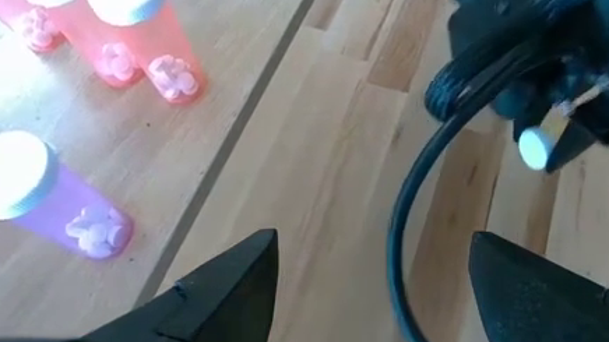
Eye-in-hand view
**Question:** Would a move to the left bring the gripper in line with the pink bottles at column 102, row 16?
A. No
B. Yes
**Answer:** B. Yes

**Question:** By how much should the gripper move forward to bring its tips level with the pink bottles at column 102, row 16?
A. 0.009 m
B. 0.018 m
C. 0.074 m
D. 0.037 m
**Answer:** C. 0.074 m

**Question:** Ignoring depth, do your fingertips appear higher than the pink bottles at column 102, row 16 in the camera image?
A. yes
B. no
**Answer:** B. no

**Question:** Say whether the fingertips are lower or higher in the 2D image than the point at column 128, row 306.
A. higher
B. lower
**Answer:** A. higher

